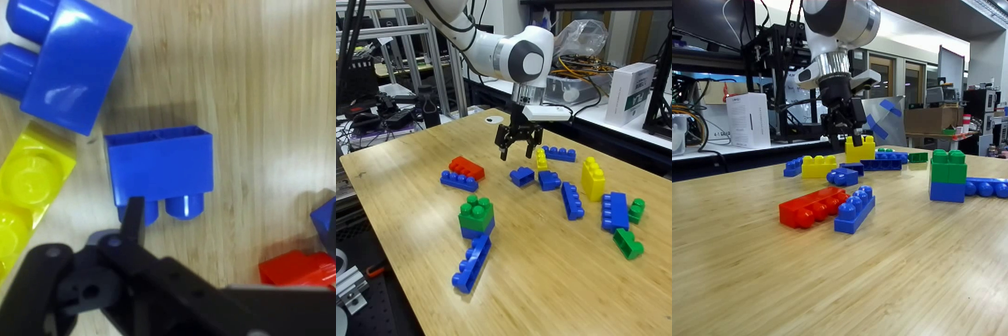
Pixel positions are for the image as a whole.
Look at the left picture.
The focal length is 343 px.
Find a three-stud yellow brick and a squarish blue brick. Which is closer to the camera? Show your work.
Three-stud yellow brick: at (3, 233), depth: about 16.6 cm
Squarish blue brick: at (161, 164), depth: about 19.7 cm
Depths: 16.6 < 19.7
Closer to the camera: three-stud yellow brick
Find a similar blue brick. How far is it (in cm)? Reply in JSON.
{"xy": [75, 69], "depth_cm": 17.4}
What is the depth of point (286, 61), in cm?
23.8
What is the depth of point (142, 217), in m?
0.136
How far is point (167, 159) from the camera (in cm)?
19.7
